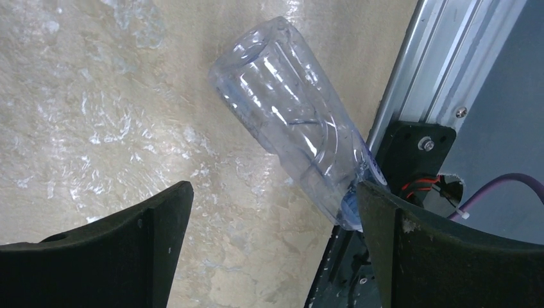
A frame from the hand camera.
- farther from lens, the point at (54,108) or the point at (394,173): the point at (394,173)
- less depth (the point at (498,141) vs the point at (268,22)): the point at (268,22)
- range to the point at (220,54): 171 mm
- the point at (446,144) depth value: 250 mm
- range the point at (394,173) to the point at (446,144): 52 mm
